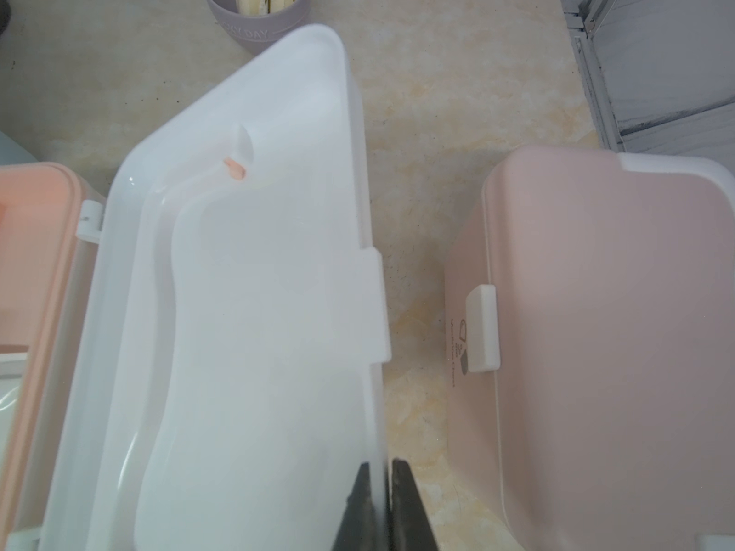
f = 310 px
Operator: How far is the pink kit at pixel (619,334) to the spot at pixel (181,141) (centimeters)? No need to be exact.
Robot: 25 cm.
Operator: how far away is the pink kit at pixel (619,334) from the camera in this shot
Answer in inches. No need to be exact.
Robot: 5 in.
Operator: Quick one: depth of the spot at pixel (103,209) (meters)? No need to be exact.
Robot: 0.19 m.
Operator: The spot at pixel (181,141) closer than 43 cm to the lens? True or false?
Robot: True.
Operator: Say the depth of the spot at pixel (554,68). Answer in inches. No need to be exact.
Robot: 16 in.
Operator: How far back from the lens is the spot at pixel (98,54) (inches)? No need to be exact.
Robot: 16 in.
